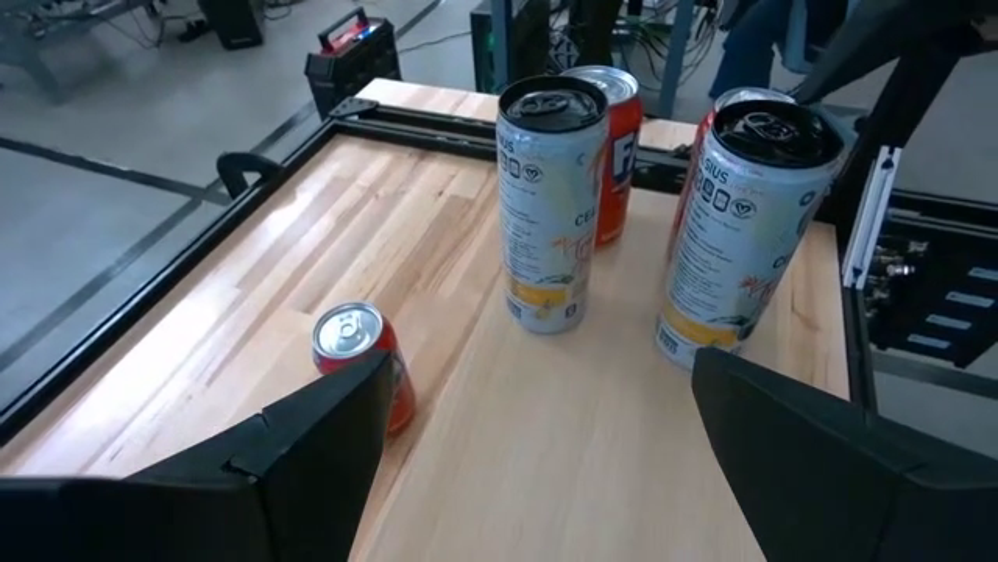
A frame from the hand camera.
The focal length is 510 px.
The move that takes the tool tip to the black-topped can at pixel (552, 125), in its own frame, is thirteen millimetres to the right, forty-five millimetres up and one hundred forty-nine millimetres forward.
Relative to the end effector, the red can at pixel (354, 330) falls on the left.
The gripper, to aim squarely at the white can at pixel (771, 155), must move in the image up.
The gripper's remaining advance to be level with the red can at pixel (354, 330) is two hundred fifty-five millimetres.
The TCP must translate sideways to align with the white can at pixel (771, 155), by one hundred three millimetres to the right.
